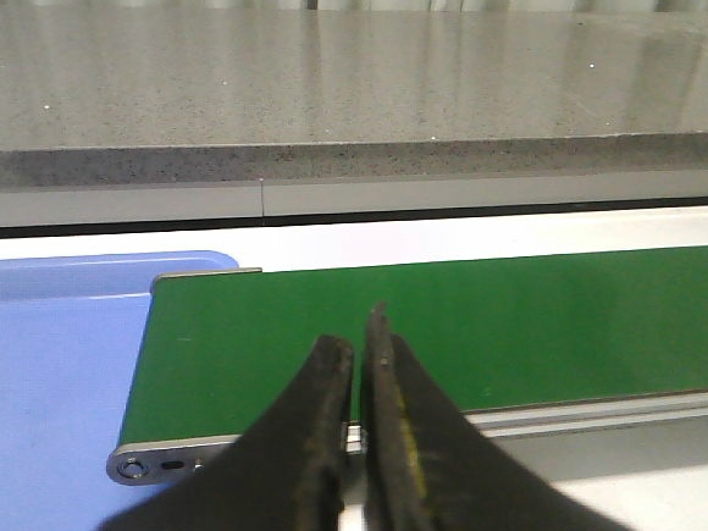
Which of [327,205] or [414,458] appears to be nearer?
[414,458]

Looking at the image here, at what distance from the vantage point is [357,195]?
24.65 inches

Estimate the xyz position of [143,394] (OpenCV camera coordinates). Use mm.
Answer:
(-121, 74, 353)

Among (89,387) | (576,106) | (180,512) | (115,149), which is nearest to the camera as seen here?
(180,512)

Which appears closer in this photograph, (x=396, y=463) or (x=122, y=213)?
(x=396, y=463)

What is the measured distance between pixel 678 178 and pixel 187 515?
731 mm

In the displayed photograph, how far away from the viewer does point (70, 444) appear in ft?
1.311

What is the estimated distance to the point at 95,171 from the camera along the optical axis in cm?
57.5

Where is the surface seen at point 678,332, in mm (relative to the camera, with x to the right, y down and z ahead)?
(215, 44, 400)

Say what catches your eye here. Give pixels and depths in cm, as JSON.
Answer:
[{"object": "green conveyor belt", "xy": [485, 324], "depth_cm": 40.7}]

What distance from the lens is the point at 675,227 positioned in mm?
649

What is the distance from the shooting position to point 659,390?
14.06 inches

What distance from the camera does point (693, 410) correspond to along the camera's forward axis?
14.04 inches

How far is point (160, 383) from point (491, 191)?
41.5 centimetres

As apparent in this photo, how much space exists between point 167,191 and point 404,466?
0.568 meters

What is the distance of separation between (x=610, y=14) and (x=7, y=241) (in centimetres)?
109.9

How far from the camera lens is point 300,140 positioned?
591mm

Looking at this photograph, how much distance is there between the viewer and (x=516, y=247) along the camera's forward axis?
613 mm
